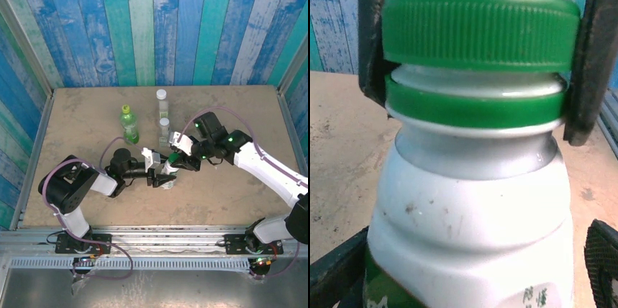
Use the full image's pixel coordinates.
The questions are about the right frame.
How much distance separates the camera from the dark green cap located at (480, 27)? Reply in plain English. 5.0 centimeters or so.
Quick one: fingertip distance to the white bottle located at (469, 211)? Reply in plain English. I estimate 4.2 centimeters.
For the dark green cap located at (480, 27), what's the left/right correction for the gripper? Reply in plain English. 0.1 centimeters to the left, approximately.
